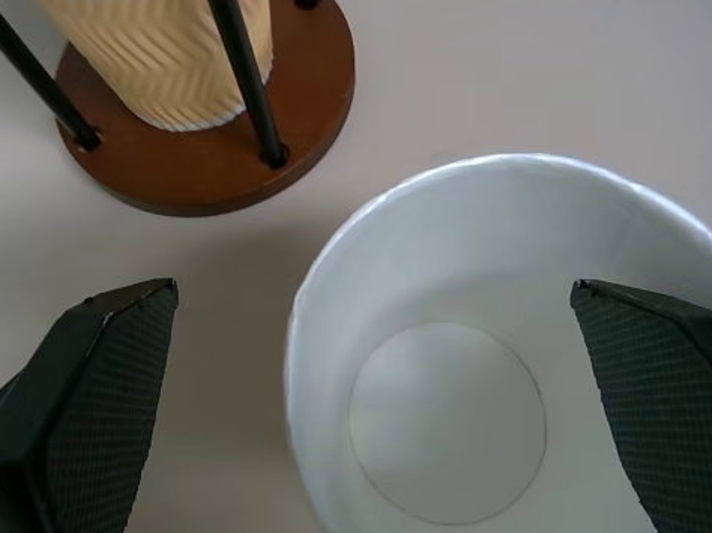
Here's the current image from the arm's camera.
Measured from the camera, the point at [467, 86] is 210 millimetres away.
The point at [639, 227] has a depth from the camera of 101 millimetres.
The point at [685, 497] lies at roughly 77 millimetres from the camera.
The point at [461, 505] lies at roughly 153 millimetres from the camera.
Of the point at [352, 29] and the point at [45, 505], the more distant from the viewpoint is the point at [352, 29].
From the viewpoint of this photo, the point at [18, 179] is 200 millimetres away.
